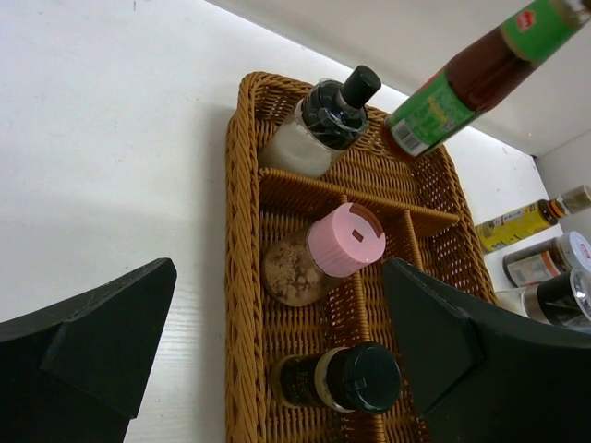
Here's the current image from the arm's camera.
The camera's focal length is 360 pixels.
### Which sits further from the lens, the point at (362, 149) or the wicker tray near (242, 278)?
The point at (362, 149).

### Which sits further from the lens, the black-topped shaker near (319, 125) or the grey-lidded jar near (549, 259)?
The grey-lidded jar.

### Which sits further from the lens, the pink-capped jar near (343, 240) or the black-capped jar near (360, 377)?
The pink-capped jar.

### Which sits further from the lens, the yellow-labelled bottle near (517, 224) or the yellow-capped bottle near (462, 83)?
The yellow-labelled bottle.

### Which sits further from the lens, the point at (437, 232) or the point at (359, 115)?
The point at (437, 232).

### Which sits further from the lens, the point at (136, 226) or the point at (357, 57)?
The point at (357, 57).

